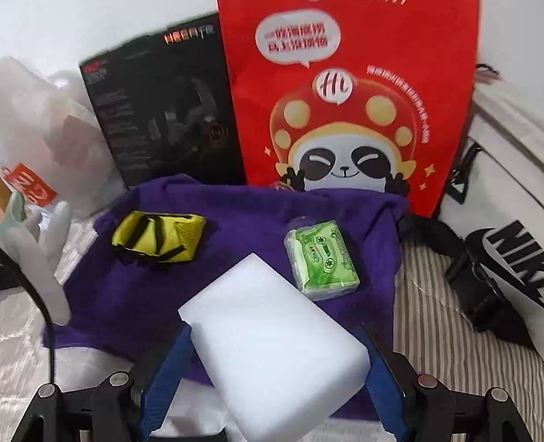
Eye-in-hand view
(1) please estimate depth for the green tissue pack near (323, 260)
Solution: I'd say 23.3 cm.
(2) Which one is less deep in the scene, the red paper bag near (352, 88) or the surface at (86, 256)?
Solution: The red paper bag near (352, 88) is closest.
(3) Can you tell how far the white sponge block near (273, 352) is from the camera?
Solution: It's 9.0 cm away.
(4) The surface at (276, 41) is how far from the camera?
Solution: Its depth is about 20.4 cm.
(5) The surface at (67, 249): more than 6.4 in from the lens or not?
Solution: yes
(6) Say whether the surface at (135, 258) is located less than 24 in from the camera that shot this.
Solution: yes
